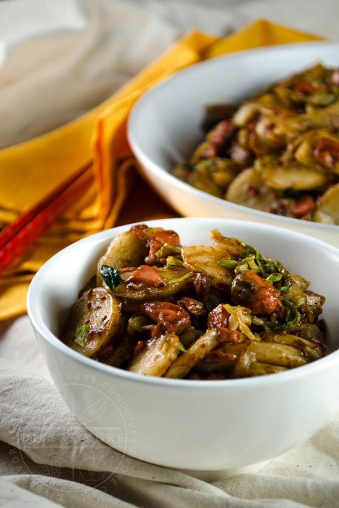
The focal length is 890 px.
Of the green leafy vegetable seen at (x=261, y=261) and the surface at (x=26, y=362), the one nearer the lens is the green leafy vegetable seen at (x=261, y=261).
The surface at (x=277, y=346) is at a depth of 15.1 inches.
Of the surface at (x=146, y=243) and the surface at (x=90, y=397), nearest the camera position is the surface at (x=90, y=397).
